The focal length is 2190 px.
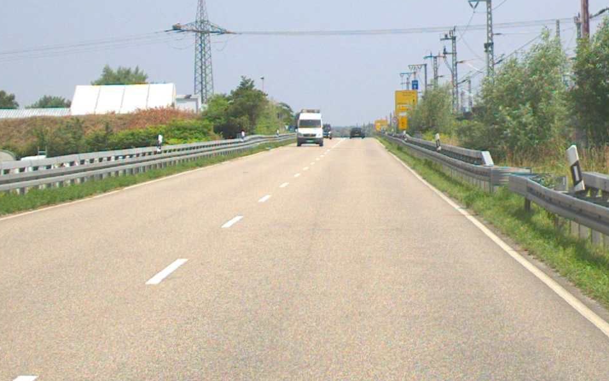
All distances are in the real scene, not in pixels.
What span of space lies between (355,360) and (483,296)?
17.6ft

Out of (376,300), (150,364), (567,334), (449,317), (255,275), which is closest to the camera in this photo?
(150,364)

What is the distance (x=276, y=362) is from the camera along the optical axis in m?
14.3

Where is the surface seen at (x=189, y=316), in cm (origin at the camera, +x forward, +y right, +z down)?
(1774, -93, 100)

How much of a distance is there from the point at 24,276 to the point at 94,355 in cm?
757

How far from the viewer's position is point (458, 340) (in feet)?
51.8

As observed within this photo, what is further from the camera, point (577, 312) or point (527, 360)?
point (577, 312)

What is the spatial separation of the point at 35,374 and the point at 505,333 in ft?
13.8

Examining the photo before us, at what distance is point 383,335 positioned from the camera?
16001mm

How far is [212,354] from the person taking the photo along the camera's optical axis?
1474cm

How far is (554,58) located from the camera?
75080mm

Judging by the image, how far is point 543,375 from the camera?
13.6 m

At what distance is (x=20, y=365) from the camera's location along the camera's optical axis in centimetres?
1409

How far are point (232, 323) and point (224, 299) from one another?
229 cm

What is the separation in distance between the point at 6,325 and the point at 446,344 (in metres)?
3.62

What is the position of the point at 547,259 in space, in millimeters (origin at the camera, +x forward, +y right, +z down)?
(24870, 2771, 783)

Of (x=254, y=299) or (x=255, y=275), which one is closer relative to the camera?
(x=254, y=299)

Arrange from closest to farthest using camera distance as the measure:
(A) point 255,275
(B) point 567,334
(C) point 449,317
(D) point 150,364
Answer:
1. (D) point 150,364
2. (B) point 567,334
3. (C) point 449,317
4. (A) point 255,275

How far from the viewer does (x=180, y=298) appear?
19276 mm

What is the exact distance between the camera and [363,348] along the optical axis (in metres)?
15.1

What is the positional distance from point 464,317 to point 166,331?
8.55 ft

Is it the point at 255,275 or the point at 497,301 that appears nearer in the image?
the point at 497,301

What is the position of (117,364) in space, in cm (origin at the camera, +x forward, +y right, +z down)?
(1415, -120, 111)
